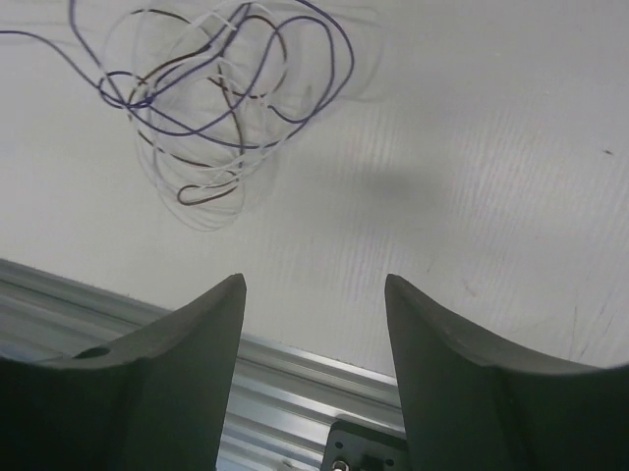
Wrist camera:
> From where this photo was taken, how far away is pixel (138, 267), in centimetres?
approx. 32.5 centimetres
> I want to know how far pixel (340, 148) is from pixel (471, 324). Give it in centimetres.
approx. 19.3 centimetres
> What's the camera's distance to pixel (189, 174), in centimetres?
approx. 29.6 centimetres
